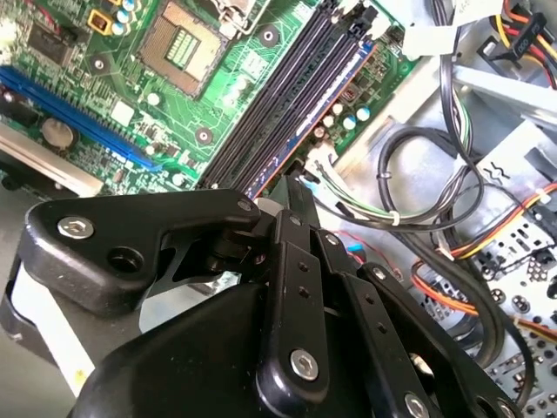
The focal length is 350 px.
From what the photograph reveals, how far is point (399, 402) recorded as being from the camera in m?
0.064

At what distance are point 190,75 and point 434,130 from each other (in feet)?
0.541

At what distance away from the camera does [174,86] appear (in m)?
0.214

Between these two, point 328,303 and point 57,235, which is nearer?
point 57,235

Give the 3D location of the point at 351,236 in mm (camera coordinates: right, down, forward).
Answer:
(58, 22, 270)

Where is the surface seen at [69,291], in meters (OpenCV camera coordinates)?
(-0.039, 0.016, 0.065)

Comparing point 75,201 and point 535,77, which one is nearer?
point 75,201

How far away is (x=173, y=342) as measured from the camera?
6.2 centimetres

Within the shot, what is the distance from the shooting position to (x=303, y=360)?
0.209 ft

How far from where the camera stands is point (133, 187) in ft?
0.825

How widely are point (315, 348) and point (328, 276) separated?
0.040 m

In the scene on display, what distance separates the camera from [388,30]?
0.195 meters

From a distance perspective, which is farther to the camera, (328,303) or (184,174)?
(184,174)

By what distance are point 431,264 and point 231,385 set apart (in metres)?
0.186

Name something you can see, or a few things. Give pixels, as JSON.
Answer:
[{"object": "ram", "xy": [335, 97]}]

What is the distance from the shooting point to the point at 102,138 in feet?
0.748

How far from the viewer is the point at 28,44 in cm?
20.7

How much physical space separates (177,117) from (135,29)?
0.180ft
